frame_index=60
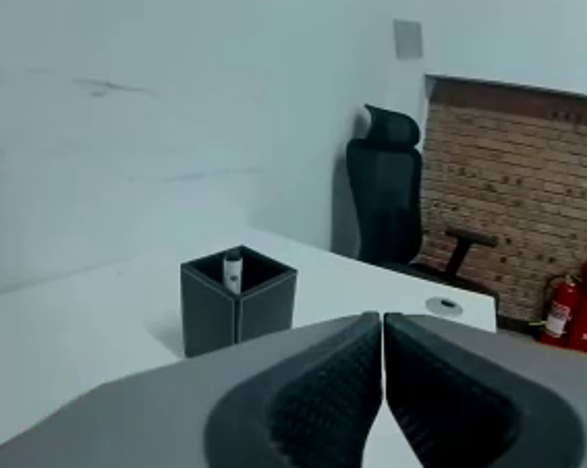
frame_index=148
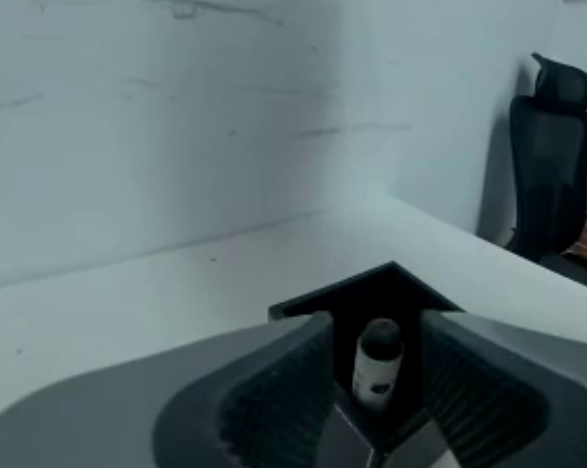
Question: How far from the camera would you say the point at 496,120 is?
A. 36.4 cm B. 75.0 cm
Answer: B

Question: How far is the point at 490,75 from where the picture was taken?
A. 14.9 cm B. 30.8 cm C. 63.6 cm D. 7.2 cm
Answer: C

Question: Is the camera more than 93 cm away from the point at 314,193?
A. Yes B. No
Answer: B

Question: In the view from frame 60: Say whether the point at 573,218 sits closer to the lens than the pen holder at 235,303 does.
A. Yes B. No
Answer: B

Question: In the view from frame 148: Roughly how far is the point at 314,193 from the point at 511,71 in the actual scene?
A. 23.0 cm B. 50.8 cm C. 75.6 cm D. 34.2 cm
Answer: C

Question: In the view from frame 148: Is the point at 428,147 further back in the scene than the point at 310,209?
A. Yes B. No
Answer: A

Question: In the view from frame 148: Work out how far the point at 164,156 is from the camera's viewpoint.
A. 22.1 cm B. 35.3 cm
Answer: B

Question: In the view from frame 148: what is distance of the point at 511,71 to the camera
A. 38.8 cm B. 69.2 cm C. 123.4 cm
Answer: B

